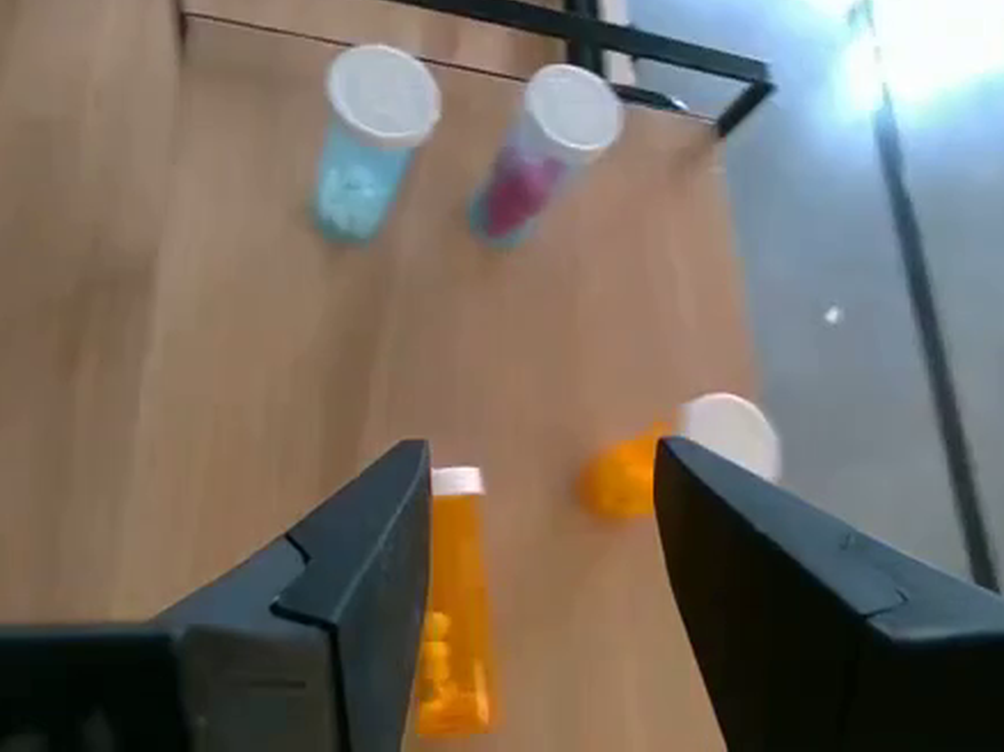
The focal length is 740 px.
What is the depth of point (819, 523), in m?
0.076
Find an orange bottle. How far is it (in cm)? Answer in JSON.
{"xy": [457, 670], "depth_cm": 13.8}
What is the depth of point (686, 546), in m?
0.093
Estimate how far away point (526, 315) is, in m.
0.232
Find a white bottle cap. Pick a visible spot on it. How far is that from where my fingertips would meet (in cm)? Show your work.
Where the fingertips would meet: pixel (556, 466), depth ≈ 10.9 cm
White bottle cap: pixel (723, 420), depth ≈ 17.4 cm
Ahead = object depth − fingertip depth = 17.4 − 10.9 = 6.5 cm
Right of the fingertips ≈ 4.5 cm
Down from the fingertips ≈ 0.0 cm
Straight-line distance = √(ahead² + right² + down²) = √(6.5² + 4.5² + 0.0²) = 7.9 cm
